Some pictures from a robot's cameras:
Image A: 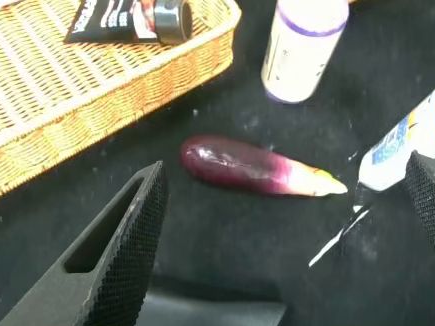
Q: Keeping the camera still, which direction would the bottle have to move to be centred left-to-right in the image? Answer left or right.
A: left
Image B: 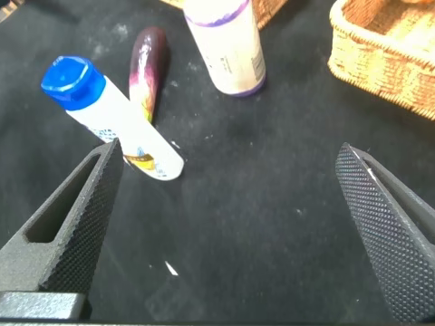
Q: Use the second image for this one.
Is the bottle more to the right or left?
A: left
